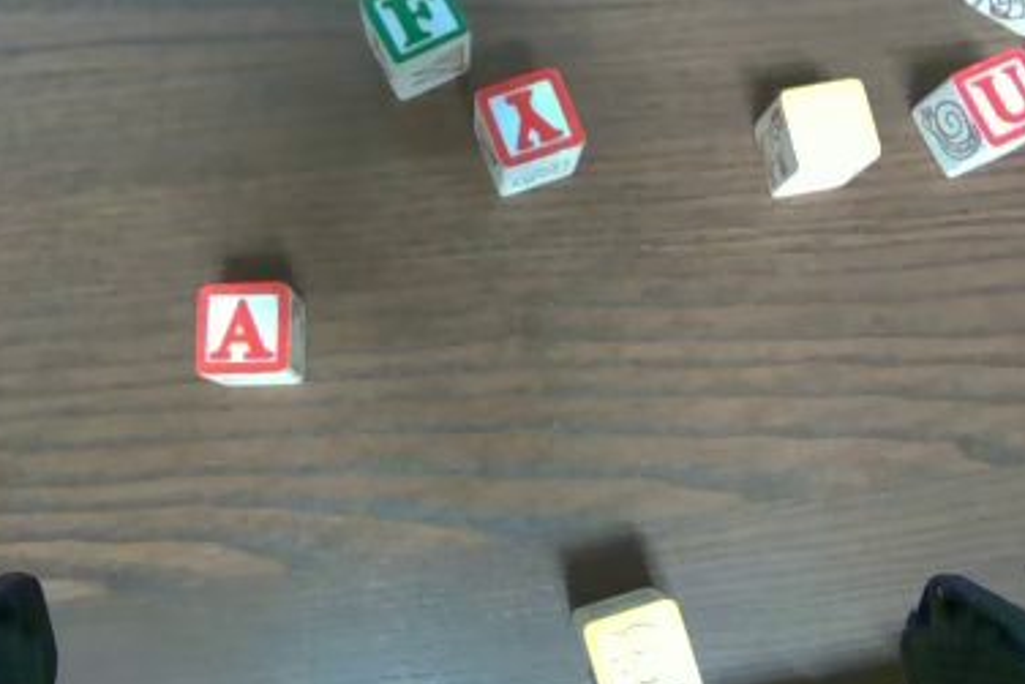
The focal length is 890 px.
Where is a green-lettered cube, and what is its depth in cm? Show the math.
Position in the image: (415, 17)
Opposite edges: (378, 53), (463, 10)
Apparent size = sqrt((463 - 378)**2 + (53 - 10)**2) = 95 px
True size ~ 3.4 cm
Distance = focal length * true size / apparent size = 890 * 3.4 / 95 = 31.9 cm
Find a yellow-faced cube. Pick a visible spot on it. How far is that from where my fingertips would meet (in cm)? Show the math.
Where the fingertips would meet: at (463, 628), depth ~ 9.5 cm
Yellow-faced cube: at (633, 625), depth ~ 27.2 cm
Ahead = object depth - fingertip depth = 27.2 - 9.5 = 17.7 cm
Right of the fingertips ~ 5.1 cm
Down from the fingertips ~ 6.2 cm
Distance = sqrt(ahead**2 + right**2 + down**2) = sqrt(17.7**2 + 5.1**2 + 6.2**2) = 19.4 cm
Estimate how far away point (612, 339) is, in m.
0.321
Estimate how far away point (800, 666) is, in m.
0.300
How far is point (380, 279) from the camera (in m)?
0.324
